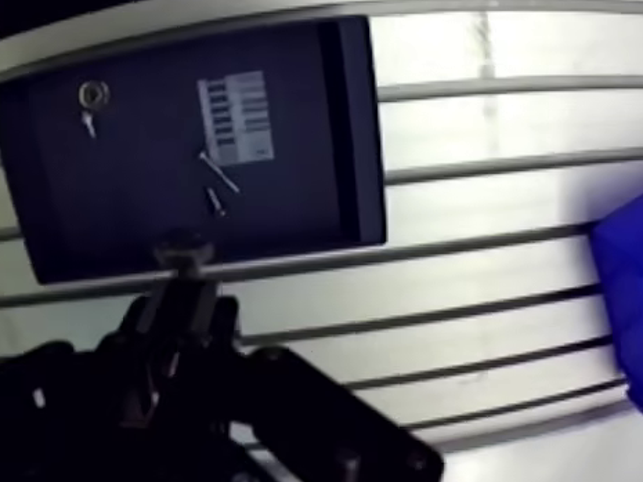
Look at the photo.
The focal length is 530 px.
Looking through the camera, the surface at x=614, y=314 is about 34.8 centimeters away.
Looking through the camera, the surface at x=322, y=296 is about 33.8 centimeters away.
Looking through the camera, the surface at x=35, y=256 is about 27.9 centimeters away.
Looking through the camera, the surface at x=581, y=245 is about 33.8 centimeters away.
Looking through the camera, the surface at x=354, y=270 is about 33.2 centimeters away.
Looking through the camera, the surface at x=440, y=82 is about 29.5 centimeters away.
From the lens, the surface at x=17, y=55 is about 26.2 centimeters away.
